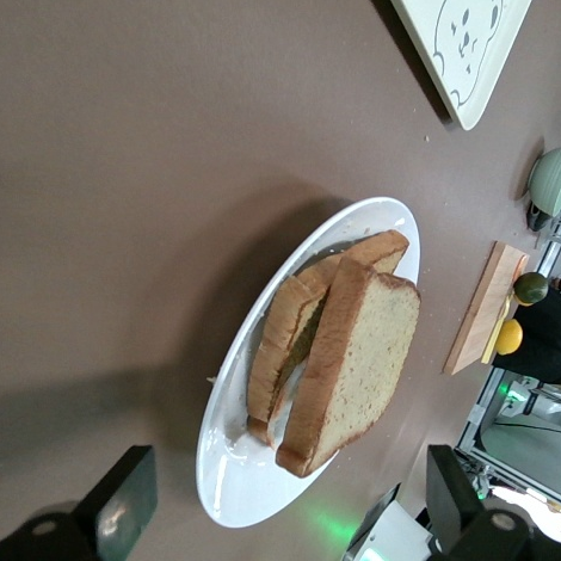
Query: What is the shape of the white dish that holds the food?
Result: It appears oval.
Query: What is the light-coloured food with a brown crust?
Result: It is sliced bread.
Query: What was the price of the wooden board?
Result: The photo cannot show that.
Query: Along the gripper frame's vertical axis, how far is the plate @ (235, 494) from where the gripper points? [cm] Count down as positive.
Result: 7.8
